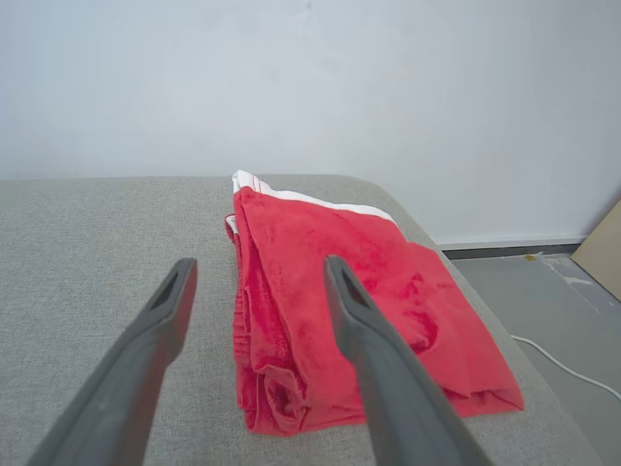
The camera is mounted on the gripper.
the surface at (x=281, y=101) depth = 55.0 centimetres
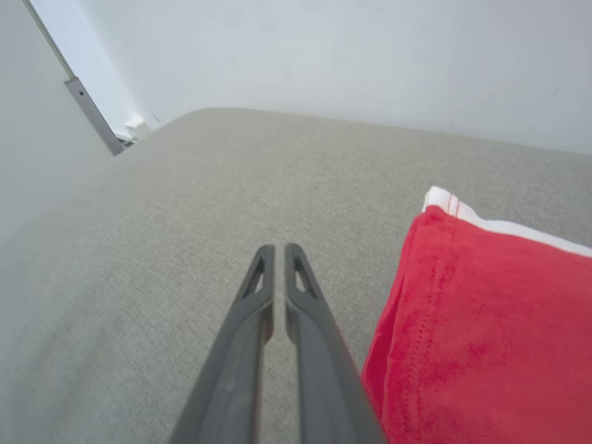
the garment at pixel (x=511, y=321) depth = 12.7 centimetres
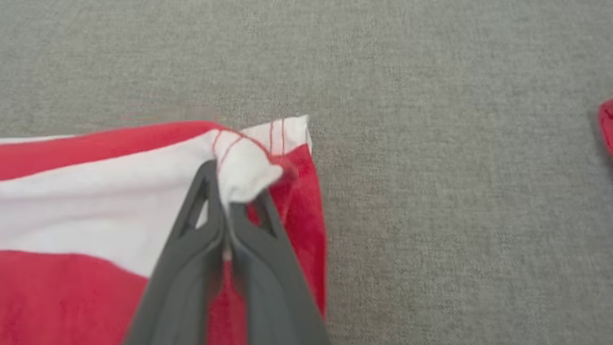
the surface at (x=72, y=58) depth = 21.9 centimetres
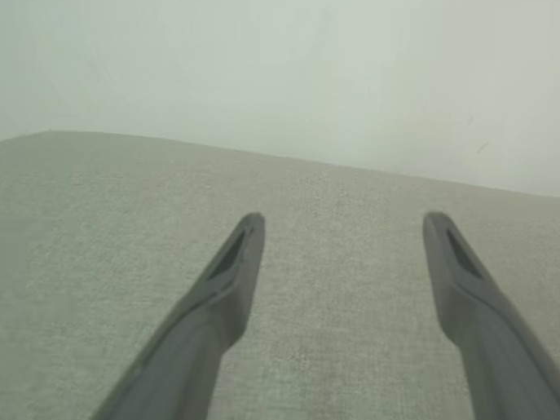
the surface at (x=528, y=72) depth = 51.2 centimetres
